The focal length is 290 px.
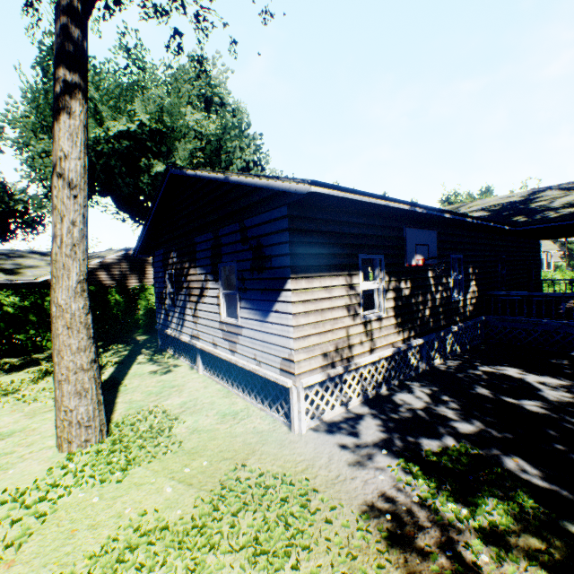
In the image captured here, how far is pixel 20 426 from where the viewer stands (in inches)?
259

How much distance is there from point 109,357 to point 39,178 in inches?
806

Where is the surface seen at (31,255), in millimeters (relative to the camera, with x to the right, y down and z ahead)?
(-18087, -2257, 20344)

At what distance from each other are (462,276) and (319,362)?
753 cm

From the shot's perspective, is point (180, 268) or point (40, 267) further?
point (40, 267)

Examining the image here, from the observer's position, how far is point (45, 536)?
144 inches

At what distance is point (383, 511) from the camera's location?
3.77 m

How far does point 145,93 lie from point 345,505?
1018 inches

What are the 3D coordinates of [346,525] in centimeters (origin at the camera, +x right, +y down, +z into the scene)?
(74, 296, 357)

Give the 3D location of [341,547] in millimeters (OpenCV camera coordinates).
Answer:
(623, 2991, 3295)

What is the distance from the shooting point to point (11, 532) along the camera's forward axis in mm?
3738

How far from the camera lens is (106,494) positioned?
4320mm

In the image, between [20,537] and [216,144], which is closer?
[20,537]

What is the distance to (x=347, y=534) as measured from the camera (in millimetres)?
3477

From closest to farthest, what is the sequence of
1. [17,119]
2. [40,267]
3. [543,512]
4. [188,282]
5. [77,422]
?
[543,512], [77,422], [188,282], [40,267], [17,119]

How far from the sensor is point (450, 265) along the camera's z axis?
9859 mm

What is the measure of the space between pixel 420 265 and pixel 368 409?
451cm

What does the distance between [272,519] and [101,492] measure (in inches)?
106

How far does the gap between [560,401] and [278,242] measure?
730cm

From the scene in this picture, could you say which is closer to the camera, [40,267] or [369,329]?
[369,329]

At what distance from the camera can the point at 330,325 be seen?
6.19 m

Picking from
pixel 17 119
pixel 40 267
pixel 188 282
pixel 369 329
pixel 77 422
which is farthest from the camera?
pixel 17 119

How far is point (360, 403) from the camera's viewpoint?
6.90 m
